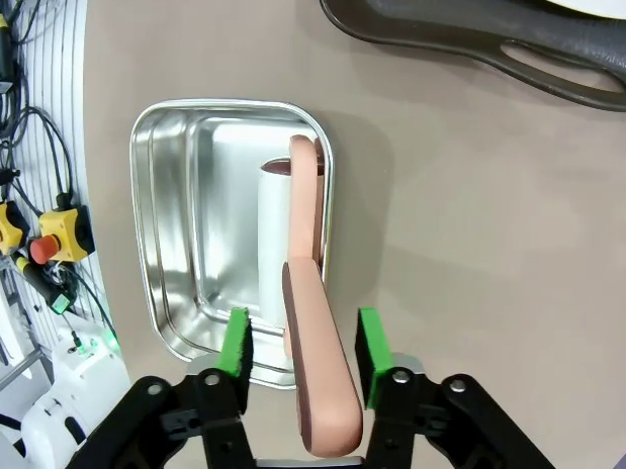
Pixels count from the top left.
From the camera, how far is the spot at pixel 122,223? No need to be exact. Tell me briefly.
Close to 0.30 meters.
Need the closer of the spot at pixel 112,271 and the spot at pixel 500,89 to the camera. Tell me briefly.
Going with the spot at pixel 500,89.
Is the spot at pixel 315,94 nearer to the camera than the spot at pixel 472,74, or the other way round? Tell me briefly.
Should be the spot at pixel 472,74.
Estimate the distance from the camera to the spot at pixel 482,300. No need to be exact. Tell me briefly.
The camera is 0.23 meters from the spot at pixel 482,300.
